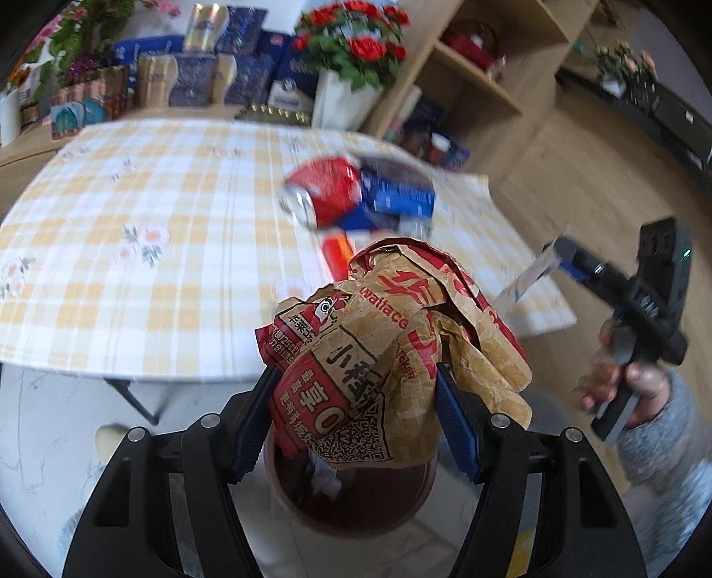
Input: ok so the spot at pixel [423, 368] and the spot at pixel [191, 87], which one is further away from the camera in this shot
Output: The spot at pixel [191, 87]
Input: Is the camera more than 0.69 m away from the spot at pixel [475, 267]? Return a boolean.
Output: False
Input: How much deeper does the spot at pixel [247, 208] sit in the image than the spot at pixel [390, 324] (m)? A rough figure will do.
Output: Roughly 0.22 m
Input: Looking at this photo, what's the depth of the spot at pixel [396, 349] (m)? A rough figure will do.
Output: Roughly 0.10 m
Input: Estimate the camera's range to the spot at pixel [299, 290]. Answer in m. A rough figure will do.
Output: Roughly 0.27 m
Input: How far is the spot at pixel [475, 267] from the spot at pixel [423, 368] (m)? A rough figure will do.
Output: Roughly 0.42 m
